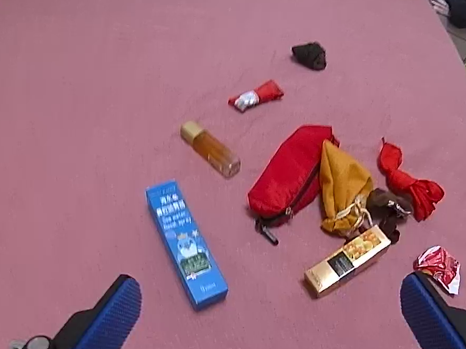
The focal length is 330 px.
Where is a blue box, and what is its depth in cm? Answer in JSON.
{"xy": [185, 243], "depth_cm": 39.1}
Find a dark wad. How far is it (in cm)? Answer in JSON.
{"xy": [310, 55], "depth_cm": 67.1}
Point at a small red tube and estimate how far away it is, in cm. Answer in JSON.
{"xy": [257, 95], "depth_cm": 59.2}
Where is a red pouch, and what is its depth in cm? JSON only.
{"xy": [289, 176], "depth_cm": 47.0}
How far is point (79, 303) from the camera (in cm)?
36.4
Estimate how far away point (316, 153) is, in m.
0.50
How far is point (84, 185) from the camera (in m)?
0.46
